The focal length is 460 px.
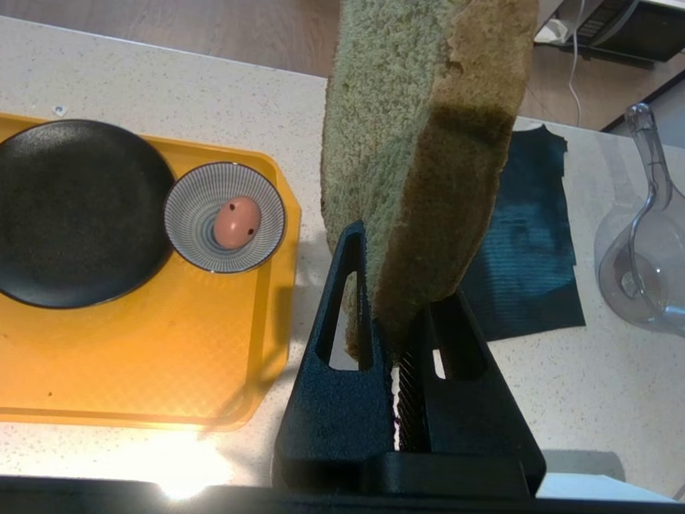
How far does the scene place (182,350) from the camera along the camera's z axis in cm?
44.8

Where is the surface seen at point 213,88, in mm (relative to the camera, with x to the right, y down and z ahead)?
(-140, -184, 502)

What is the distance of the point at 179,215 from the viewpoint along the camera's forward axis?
16.98 inches

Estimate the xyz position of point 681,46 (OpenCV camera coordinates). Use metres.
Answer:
(1.202, -0.745, 1.624)

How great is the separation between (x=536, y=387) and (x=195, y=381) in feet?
1.194

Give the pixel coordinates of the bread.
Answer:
[411,143]

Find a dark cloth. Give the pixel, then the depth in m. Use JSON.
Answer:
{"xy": [524, 236], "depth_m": 0.549}

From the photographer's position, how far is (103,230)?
445mm

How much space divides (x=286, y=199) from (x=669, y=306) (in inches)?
18.36

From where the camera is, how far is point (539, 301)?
0.534 metres

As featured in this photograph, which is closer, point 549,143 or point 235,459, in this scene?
point 235,459

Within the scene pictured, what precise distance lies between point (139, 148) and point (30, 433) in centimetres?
28.2

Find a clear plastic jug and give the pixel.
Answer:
(675,271)

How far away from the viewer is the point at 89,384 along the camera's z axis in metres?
0.427

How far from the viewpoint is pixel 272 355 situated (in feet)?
1.474

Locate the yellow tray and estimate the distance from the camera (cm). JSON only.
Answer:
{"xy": [98, 356], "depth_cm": 43.4}

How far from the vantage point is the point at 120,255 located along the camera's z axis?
0.443 m

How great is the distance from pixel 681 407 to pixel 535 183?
0.314 meters

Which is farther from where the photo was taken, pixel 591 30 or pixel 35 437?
pixel 591 30

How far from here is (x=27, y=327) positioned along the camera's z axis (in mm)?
429

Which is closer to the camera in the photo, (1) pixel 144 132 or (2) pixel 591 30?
(1) pixel 144 132
